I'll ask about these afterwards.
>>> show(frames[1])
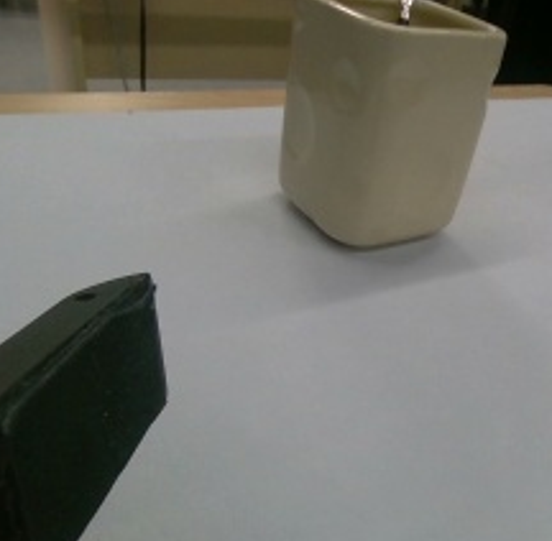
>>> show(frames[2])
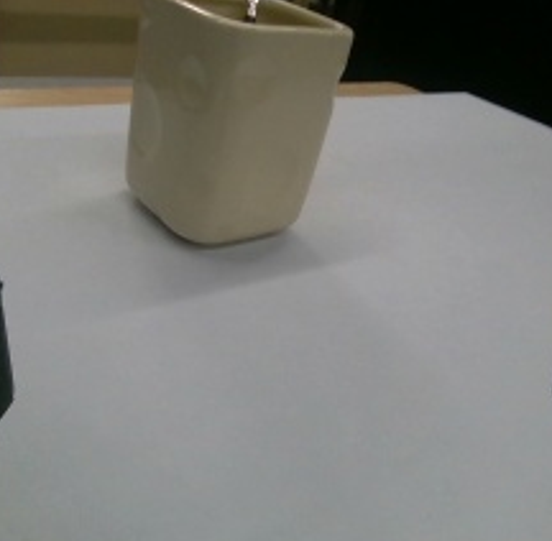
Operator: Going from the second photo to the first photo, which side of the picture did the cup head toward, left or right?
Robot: Right
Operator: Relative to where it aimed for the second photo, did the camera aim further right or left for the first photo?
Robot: Left
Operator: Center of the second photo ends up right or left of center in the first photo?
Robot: Right
